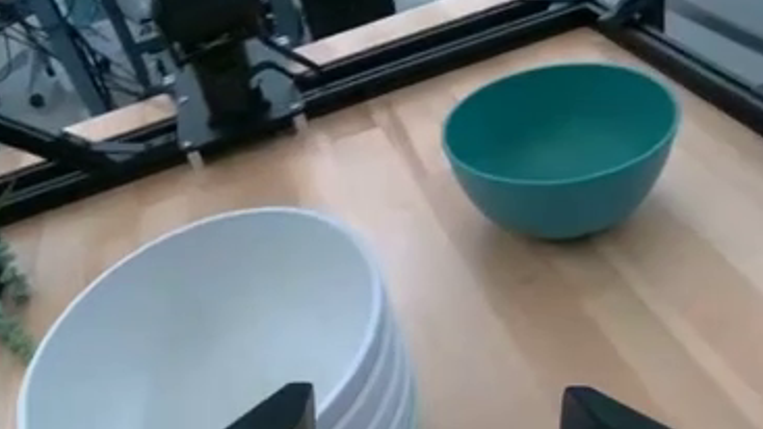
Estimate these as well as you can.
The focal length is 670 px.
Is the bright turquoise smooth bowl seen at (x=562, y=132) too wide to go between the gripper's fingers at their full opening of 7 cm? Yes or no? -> Yes
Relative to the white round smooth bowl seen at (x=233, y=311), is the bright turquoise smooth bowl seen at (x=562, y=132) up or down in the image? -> up
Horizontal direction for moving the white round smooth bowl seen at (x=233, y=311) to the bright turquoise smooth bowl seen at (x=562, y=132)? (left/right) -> right
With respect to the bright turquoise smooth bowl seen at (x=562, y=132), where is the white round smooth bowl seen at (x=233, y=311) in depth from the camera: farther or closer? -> closer
